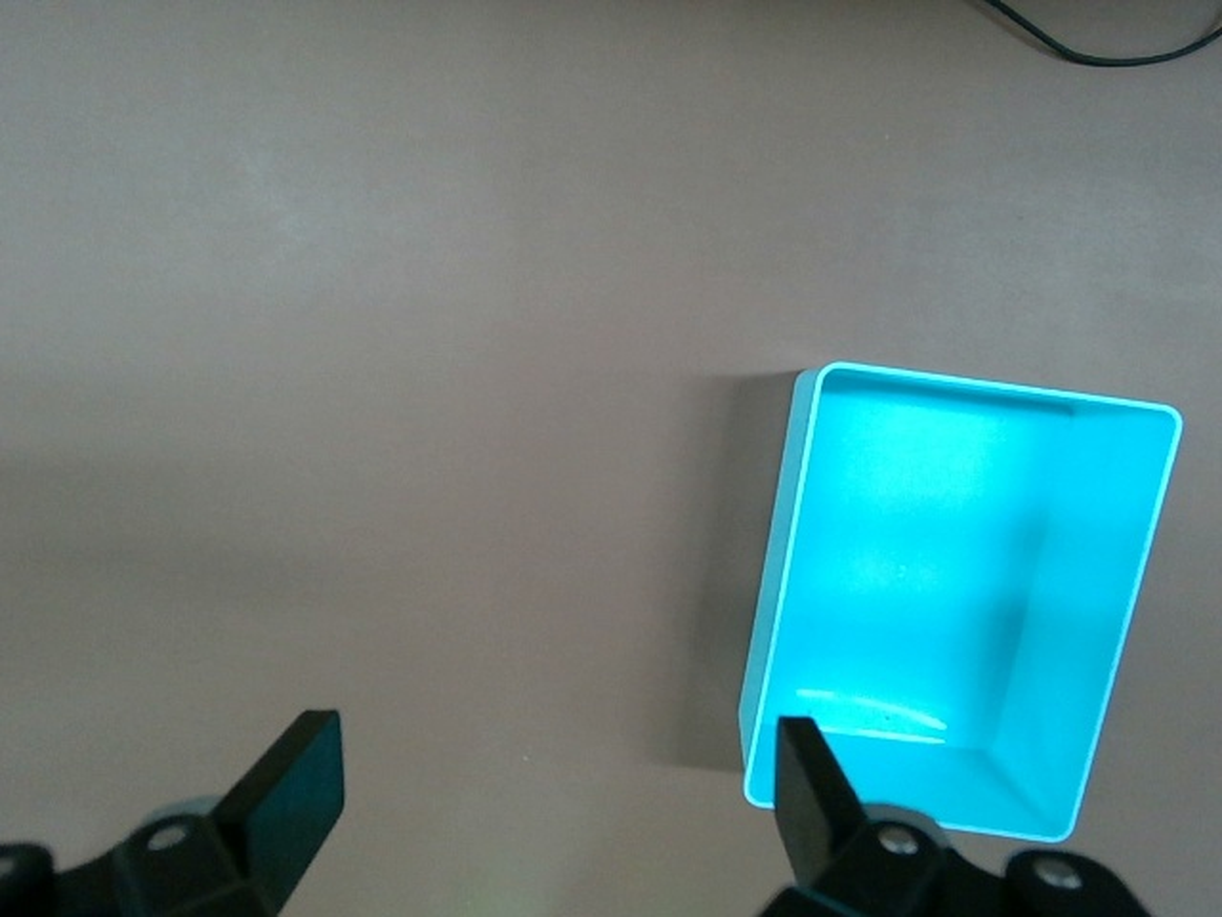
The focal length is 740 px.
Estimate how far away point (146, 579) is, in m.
0.61
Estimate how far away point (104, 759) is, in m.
0.64
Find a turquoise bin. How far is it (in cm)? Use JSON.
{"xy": [841, 459], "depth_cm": 58.3}
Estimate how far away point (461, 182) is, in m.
0.55
